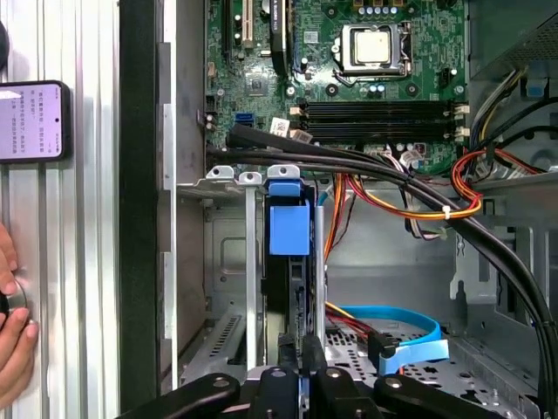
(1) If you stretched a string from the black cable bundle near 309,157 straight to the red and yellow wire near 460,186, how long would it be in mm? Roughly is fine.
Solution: Best guess: 132 mm.
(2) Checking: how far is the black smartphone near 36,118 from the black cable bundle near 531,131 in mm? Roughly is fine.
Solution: It's about 478 mm.
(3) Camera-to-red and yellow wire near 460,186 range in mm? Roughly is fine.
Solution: Maybe 282 mm.
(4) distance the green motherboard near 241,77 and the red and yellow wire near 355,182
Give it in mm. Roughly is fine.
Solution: They're about 153 mm apart.
